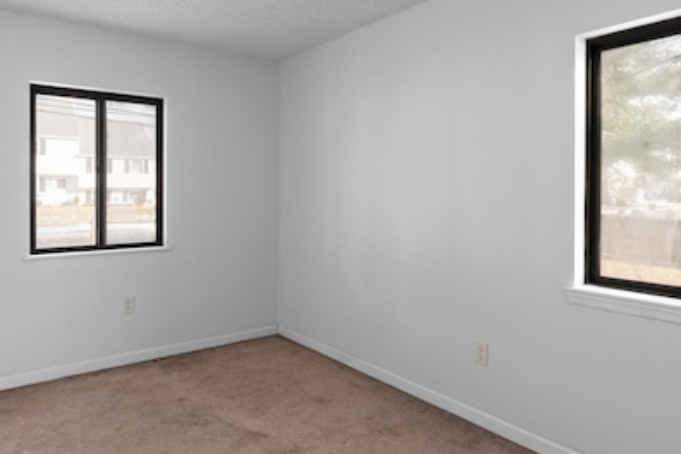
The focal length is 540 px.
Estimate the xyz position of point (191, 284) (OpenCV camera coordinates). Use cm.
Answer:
(-121, 46, 447)

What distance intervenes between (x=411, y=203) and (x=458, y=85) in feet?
2.68

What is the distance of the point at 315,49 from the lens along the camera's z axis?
4.36 m

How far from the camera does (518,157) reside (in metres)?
2.78

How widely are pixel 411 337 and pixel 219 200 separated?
2.05m

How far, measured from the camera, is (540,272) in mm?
2721

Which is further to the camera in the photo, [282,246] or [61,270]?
[282,246]

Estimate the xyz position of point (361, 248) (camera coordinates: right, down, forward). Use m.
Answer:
(0.16, 0.15, 3.97)

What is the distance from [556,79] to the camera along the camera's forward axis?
2.59 m

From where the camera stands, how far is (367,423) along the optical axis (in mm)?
3104

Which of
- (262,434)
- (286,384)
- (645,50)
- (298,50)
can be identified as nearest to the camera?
(645,50)

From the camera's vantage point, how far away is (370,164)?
3841 mm

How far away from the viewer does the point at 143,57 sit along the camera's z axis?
4088mm

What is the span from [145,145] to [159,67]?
24.1 inches

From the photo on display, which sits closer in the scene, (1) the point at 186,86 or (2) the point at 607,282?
(2) the point at 607,282

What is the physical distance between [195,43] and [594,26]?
3050 millimetres

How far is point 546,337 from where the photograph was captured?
8.94 feet

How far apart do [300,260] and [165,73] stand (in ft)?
6.14

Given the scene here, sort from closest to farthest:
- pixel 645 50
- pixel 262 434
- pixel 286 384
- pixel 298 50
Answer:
pixel 645 50 → pixel 262 434 → pixel 286 384 → pixel 298 50

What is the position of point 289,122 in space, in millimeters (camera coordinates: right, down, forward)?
(-444, -926, 4728)

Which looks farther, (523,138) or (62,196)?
(62,196)

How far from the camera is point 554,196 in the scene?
2.64 m

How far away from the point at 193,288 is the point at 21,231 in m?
1.32
